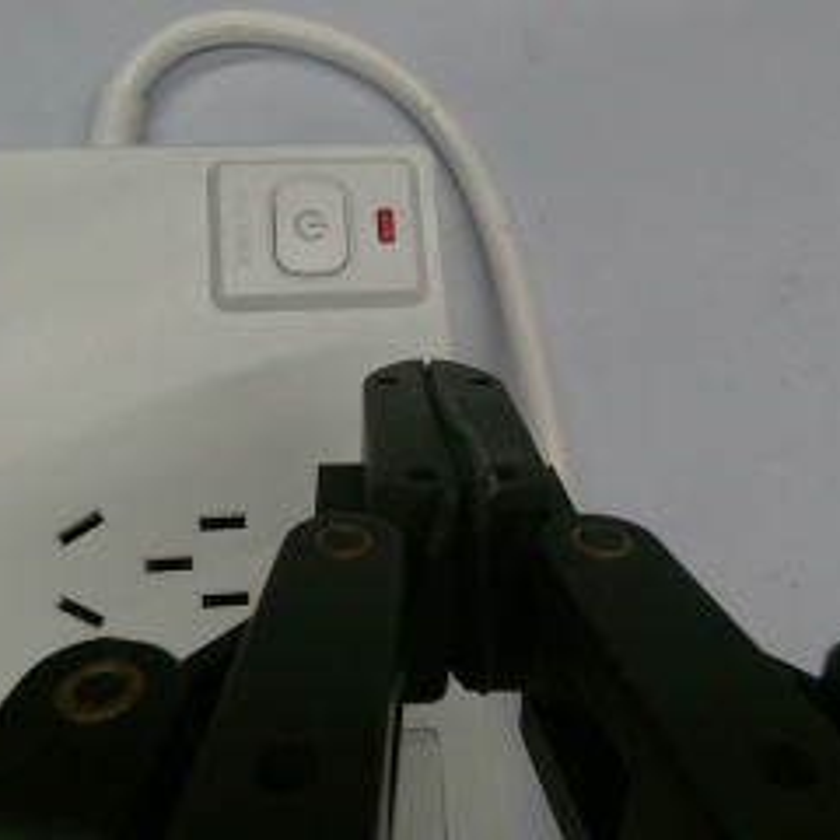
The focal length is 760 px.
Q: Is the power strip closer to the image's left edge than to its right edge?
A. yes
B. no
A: A
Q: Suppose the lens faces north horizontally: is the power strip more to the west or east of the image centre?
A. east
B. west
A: B
